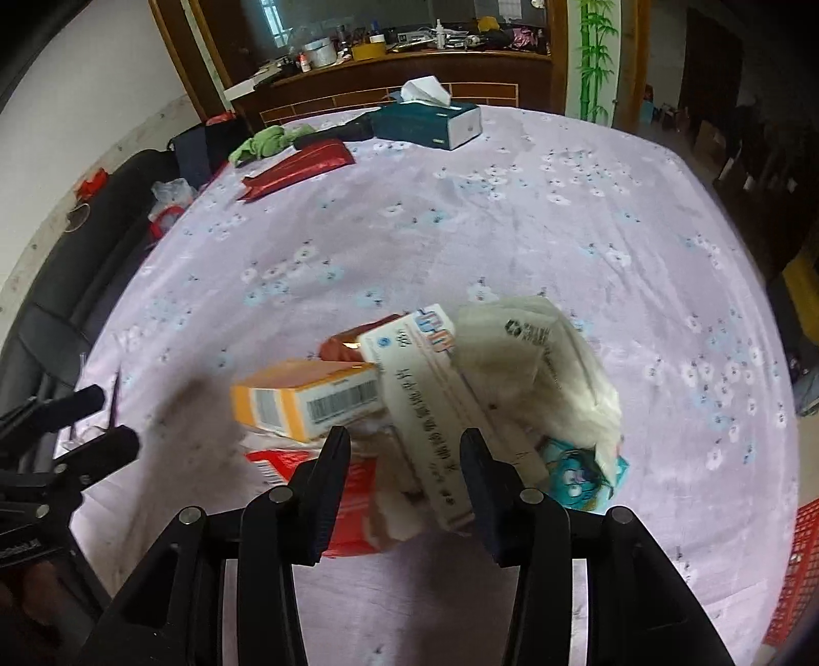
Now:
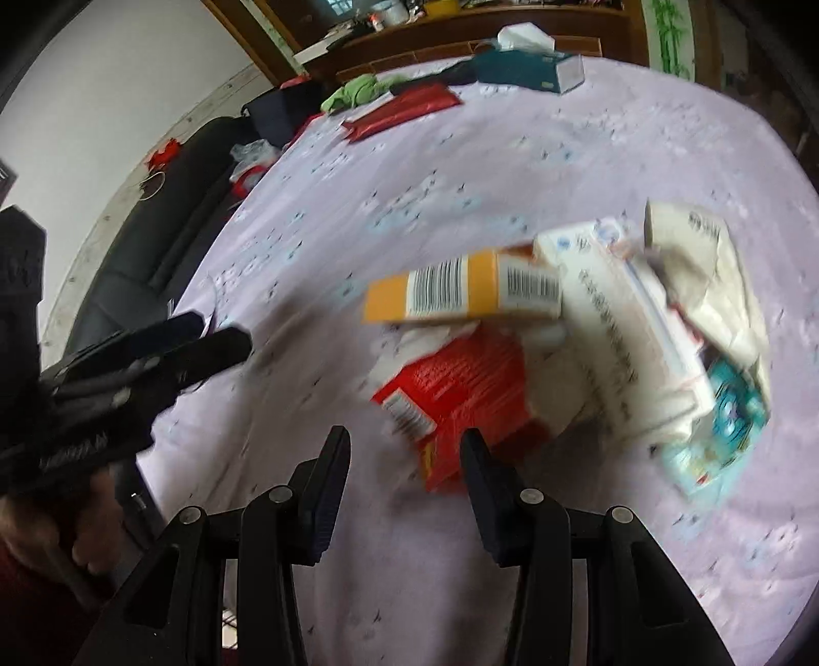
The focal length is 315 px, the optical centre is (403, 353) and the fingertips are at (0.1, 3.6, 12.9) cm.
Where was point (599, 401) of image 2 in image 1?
[422, 491]
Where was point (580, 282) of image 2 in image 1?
[396, 379]
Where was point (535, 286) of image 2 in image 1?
[344, 399]
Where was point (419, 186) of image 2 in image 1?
[293, 257]
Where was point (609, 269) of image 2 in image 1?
[427, 361]
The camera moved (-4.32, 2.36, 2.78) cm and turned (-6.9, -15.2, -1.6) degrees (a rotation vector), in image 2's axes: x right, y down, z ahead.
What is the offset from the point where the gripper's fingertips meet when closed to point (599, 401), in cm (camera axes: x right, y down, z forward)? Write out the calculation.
Match in image 1: (422, 491)
Lens distortion: too large to triangulate
Depth by eye ≈ 11.3 cm
Right of the camera ≈ 8.2 cm
Down from the camera ≈ 2.0 cm
From the fingertips = (right, down, depth) − fingertips = (8.2, 2.0, 11.3) − (0.1, 3.6, 12.9) = (8.1, -1.6, -1.6) cm
Between the fingers? no
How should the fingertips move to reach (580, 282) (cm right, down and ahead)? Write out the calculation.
Match in image 1: (396, 379)
Lens distortion: too large to triangulate
Depth by eye ≈ 12.4 cm
Right of the camera ≈ 8.0 cm
Down from the camera ≈ -3.2 cm
From the fingertips = (right, down, depth) − fingertips = (8.0, -3.2, 12.4) − (0.1, 3.6, 12.9) = (7.9, -6.8, -0.5) cm
Between the fingers? no
